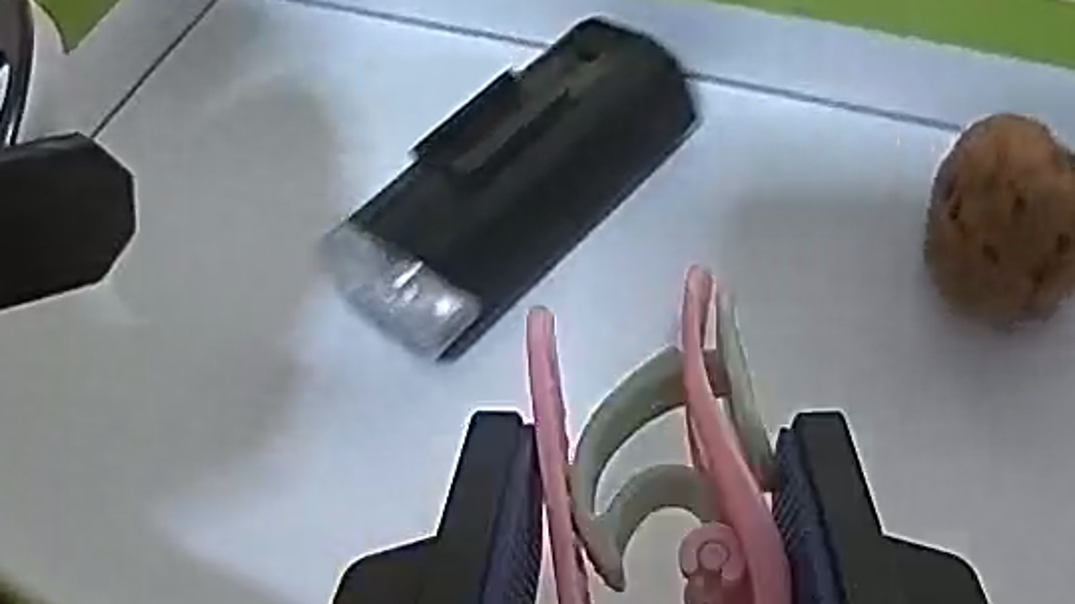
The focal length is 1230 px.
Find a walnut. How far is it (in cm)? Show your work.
Location: (1014, 228)
Opposite edges: (980, 326), (1046, 127)
Span in the image = sqrt((1046 - 980)^2 + (326 - 127)^2) = 210 px
Physical span ≈ 3.2 cm
Distance from the camera = focal length * physical span / span in the image = 1230 * 3.2 / 210 = 18.7 cm
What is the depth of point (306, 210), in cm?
22.3
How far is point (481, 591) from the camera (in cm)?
8.9
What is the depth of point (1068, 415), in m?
0.17
